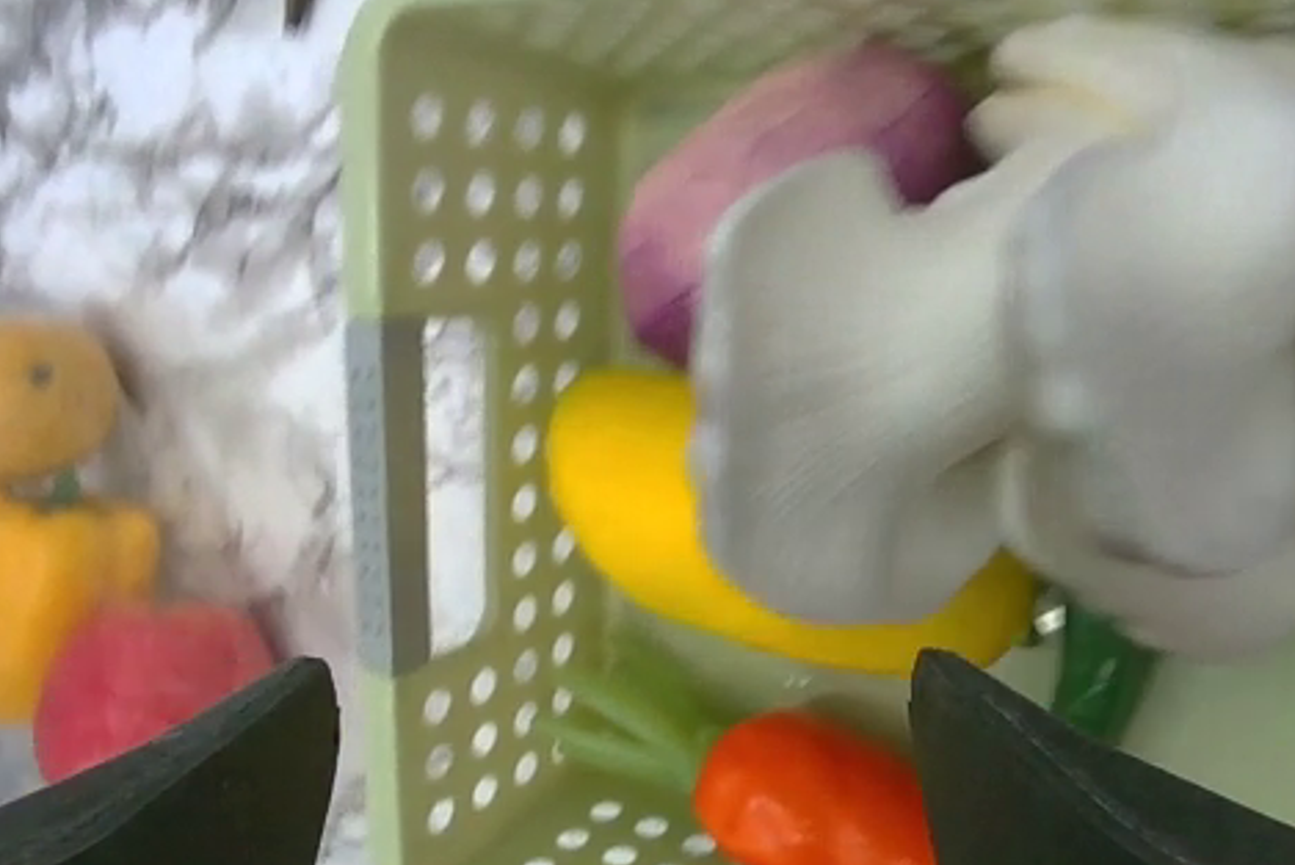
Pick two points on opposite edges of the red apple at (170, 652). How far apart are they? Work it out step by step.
Physical size ~ 7.7 cm
Edges: (34, 721), (246, 615)
Size in pixels = sqrt((246 - 34)**2 + (721 - 615)**2) = 237 px
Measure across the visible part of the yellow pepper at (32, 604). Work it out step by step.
Physical size ~ 7.9 cm
Edges: (16, 722), (46, 503)
Size in pixels = sqrt((46 - 16)**2 + (722 - 503)**2) = 221 px
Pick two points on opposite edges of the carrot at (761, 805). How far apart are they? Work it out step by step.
Physical size ~ 3.9 cm
Edges: (736, 864), (802, 712)
Size in pixels = sqrt((802 - 736)**2 + (864 - 712)**2) = 166 px
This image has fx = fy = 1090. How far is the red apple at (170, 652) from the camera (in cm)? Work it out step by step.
Distance = focal length * physical size / size in pixels = 1090 * 7.7 / 237 = 35.4 cm
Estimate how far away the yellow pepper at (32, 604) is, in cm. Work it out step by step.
Distance = focal length * physical size / size in pixels = 1090 * 7.9 / 221 = 39.0 cm
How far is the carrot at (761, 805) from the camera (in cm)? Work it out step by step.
Distance = focal length * physical size / size in pixels = 1090 * 3.9 / 166 = 25.6 cm
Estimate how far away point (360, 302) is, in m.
0.22
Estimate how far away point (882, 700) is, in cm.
27.1
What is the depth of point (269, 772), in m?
0.12
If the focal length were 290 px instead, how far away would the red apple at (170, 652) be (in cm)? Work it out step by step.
Distance = focal length * physical size / size in pixels = 290 * 7.7 / 237 = 9.4 cm
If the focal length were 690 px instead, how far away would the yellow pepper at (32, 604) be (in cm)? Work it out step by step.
Distance = focal length * physical size / size in pixels = 690 * 7.9 / 221 = 24.7 cm
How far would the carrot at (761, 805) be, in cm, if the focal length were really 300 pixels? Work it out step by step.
Distance = focal length * physical size / size in pixels = 300 * 3.9 / 166 = 7.0 cm
